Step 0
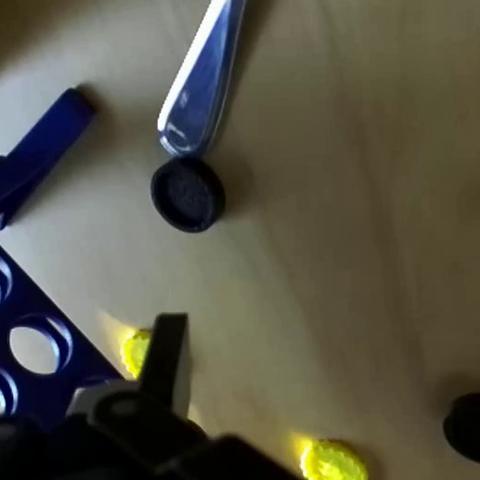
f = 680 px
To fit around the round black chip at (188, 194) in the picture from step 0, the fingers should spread 1.2 in.
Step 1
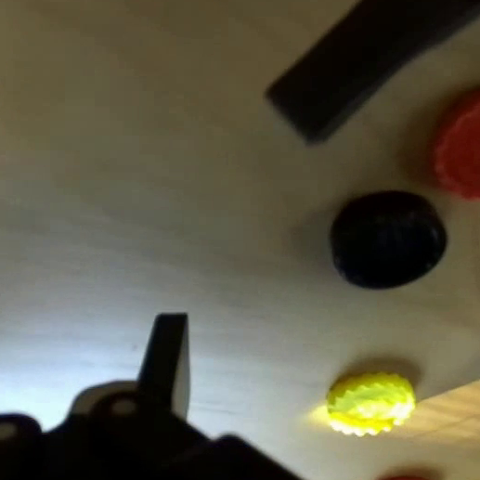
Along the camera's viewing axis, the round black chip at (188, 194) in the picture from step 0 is 10.8 in out.
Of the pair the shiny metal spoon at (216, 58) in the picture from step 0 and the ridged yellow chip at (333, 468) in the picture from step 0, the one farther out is the ridged yellow chip.
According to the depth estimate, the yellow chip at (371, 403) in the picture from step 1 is 9.5 in from the camera.
